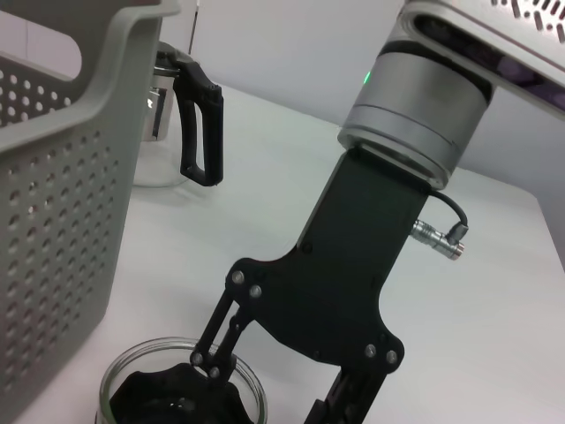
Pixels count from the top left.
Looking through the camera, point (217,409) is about 10 inches away.
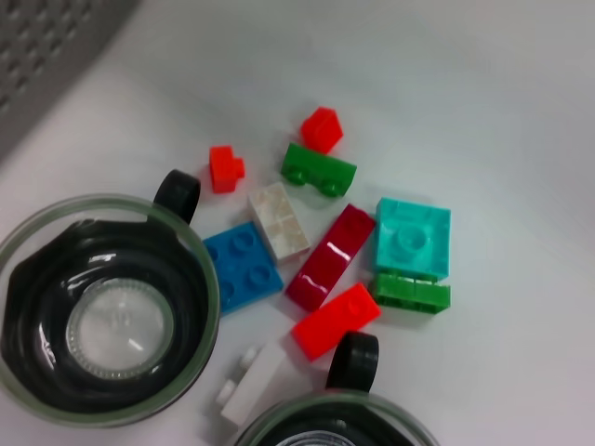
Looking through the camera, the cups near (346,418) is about 7 inches away.
